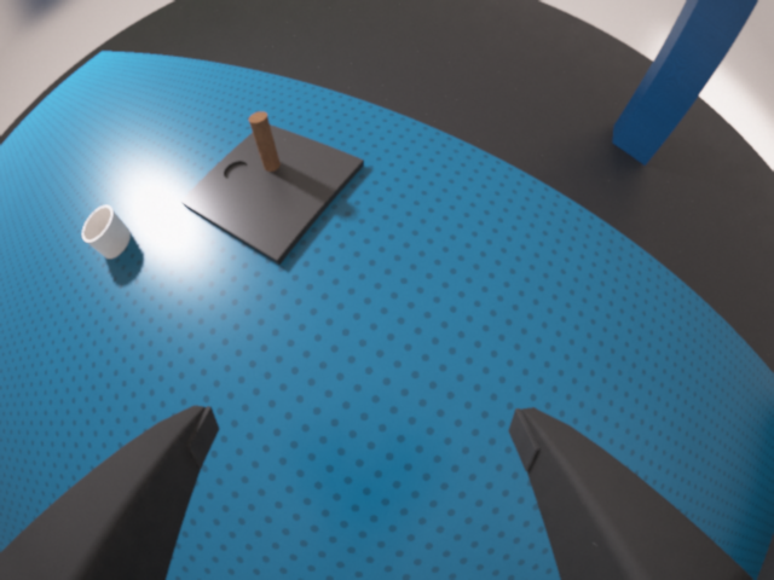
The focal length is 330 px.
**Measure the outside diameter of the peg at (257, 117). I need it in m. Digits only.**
0.017

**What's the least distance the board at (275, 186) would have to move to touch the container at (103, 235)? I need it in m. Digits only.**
0.071

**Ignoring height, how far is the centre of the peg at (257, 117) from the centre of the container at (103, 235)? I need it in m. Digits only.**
0.197

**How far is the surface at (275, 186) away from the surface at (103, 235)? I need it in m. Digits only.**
0.186

